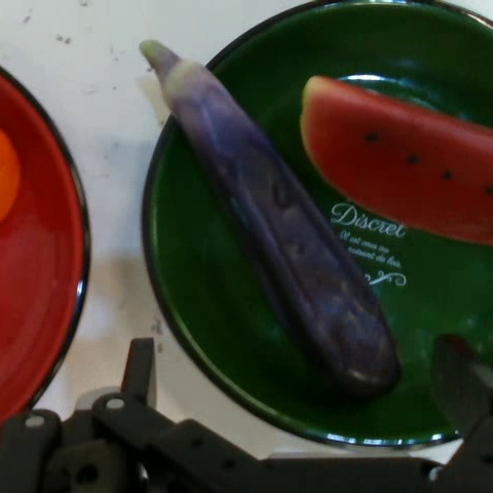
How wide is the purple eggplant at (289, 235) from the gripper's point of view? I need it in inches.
1.5 inches

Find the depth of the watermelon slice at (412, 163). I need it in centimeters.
28.0 centimeters

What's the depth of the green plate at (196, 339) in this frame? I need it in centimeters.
31.2 centimeters

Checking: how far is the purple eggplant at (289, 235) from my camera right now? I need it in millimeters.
293 millimeters

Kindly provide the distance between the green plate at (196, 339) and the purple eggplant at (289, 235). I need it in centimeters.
7.0 centimeters

